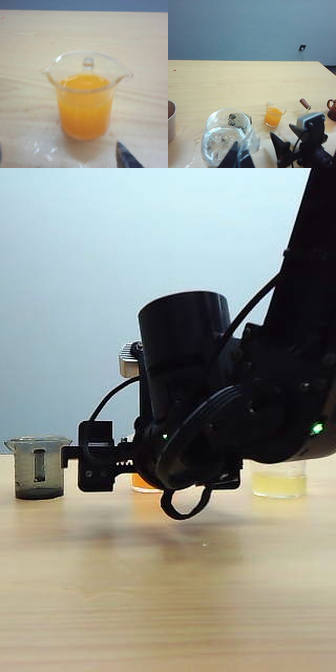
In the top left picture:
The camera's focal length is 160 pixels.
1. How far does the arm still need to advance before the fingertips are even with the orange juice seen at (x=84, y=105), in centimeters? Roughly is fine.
4 cm along the approach axis.
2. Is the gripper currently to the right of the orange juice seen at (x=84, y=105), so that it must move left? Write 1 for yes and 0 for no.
0
